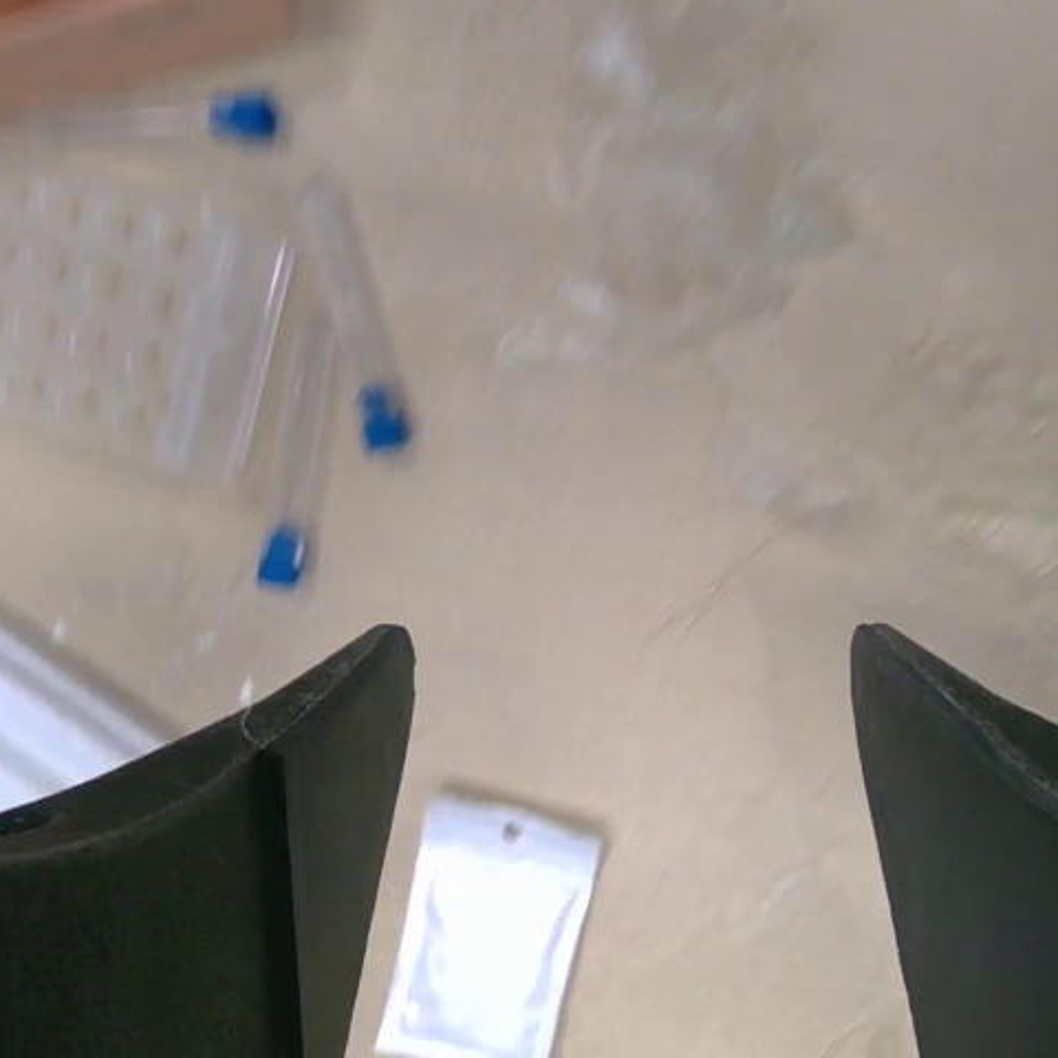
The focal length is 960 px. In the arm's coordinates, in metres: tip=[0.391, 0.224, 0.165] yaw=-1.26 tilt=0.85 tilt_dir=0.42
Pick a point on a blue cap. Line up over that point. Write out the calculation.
Blue cap: pixel (243, 111)
Going straight down, the gripper lands at: (696, 567)
Offset right in the picture ≈ -0.138 m
Offset up in the picture ≈ 0.140 m
Picture right, in the arm's axes = (cos(yaw), sin(yaw)) = (cos(-1.26), sin(-1.26)) = (0.306, -0.952)
Picture up, in the arm's axes = (-sin(yaw), cos(yaw)) = (0.952, 0.306)
Move = offset right * picture right + offset up * picture up = -0.138 * (0.306, -0.952) + 0.140 * (0.952, 0.306) = (0.091, 0.174) m
Target = tip + move = (0.391, 0.224) + (0.091, 0.174) = (0.482, 0.398) m
Length of the move = sqrt(0.091^2 + 0.174^2) = 0.196 m
Lined up before the move (within 0.02 m)? 0.196 >= 0.02, so no
